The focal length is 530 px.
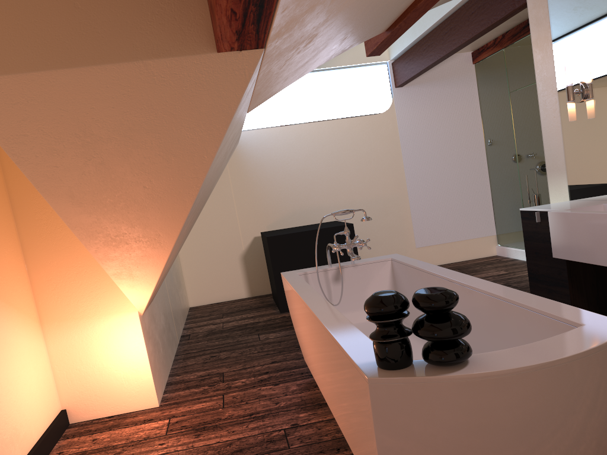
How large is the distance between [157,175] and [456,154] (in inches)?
207

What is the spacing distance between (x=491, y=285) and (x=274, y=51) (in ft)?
4.36

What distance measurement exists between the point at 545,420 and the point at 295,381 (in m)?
2.04

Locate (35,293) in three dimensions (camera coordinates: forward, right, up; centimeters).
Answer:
(299, -153, -26)

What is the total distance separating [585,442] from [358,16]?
174cm

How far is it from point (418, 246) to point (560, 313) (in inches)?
190

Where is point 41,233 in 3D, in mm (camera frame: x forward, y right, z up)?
(2963, -1476, 83)

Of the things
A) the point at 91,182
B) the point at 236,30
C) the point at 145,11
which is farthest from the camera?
the point at 91,182

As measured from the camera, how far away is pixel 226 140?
1.95 metres

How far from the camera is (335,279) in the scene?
334 centimetres

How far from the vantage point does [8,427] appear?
2.43 m

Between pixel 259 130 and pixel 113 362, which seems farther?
pixel 259 130

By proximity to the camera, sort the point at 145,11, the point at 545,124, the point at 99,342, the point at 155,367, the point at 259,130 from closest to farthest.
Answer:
the point at 145,11 → the point at 99,342 → the point at 155,367 → the point at 545,124 → the point at 259,130

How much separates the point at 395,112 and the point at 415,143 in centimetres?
44

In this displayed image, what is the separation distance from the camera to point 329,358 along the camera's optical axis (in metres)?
2.01

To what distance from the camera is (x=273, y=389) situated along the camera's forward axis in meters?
3.21

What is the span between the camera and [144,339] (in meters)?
3.13

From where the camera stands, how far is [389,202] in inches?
251

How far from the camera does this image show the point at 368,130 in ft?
20.5

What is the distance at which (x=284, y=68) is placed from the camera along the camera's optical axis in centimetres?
202

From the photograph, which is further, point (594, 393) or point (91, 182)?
point (91, 182)

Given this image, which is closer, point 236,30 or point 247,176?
point 236,30

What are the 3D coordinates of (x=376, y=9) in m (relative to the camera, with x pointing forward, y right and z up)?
(2.32, 0.32, 1.05)
